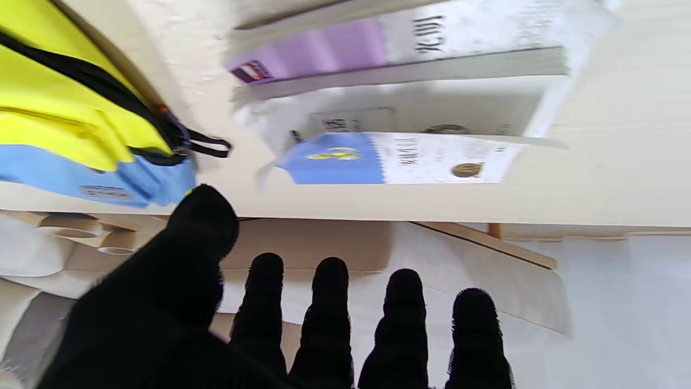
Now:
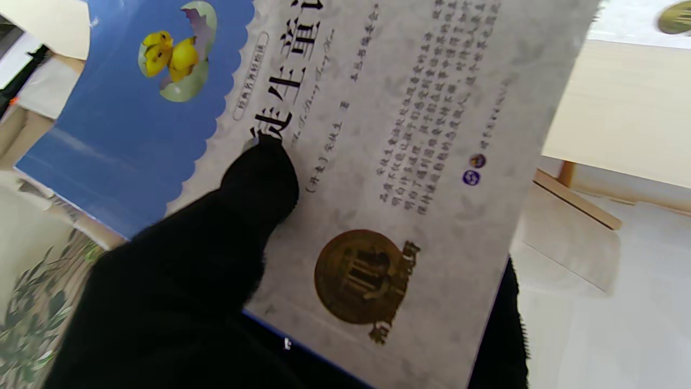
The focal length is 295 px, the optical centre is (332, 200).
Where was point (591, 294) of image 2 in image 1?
[554, 342]
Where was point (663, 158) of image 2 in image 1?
[556, 209]
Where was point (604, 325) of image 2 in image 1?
[575, 372]
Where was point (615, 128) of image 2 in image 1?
[505, 197]
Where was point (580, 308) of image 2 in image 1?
[548, 360]
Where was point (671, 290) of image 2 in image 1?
[621, 317]
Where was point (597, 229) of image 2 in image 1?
[537, 273]
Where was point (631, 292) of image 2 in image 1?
[588, 329]
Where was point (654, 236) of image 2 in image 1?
[588, 268]
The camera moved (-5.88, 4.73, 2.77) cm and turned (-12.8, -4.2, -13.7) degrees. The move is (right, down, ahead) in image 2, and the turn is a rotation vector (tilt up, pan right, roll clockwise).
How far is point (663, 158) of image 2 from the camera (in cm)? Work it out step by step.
In image 1: (556, 209)
Lens distortion: too large to triangulate
Estimated depth ≈ 31.1 cm
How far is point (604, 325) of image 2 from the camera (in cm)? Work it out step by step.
In image 1: (575, 372)
Lens distortion: small
Corrected for the turn = (575, 372) rotated by (12.8, 4.2, 13.7) degrees = (543, 350)
Shift in x = 543 - 604 = -61 px
Pixels from centre = 543 - 332 = 211 px
Depth = (focal length * move right - pixels from centre * move ahead) / shift = (295 * (-5.88) - 211 * 2.77) / (-61) = (-1734.6 - 584.47) / (-61) = -2319.07 / (-61) = 38.0 cm
